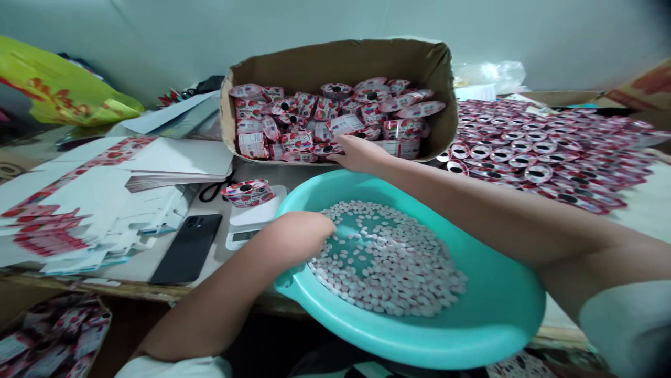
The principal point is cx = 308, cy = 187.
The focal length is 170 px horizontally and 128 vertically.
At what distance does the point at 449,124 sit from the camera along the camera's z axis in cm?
34.2

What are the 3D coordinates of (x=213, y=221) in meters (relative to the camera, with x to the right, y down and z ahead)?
(-0.212, 0.101, 0.370)

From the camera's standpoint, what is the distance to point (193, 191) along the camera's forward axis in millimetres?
445

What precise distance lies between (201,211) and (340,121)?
1.496ft

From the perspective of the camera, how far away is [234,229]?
0.331m

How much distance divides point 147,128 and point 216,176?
0.380 metres

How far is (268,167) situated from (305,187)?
10.29 inches

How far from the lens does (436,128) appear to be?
1.279 feet

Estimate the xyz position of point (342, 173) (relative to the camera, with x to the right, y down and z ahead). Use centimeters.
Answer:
(6.7, -3.7, 32.1)

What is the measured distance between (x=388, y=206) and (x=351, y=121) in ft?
0.945

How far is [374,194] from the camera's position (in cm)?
36.2

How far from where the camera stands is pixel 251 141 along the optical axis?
0.425 meters

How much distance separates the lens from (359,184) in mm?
344

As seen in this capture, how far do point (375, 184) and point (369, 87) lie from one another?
0.334 metres

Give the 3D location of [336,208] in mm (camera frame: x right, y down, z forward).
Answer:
(64, 62, 368)

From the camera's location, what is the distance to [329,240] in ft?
1.018

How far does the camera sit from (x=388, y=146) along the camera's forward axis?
1.310 feet
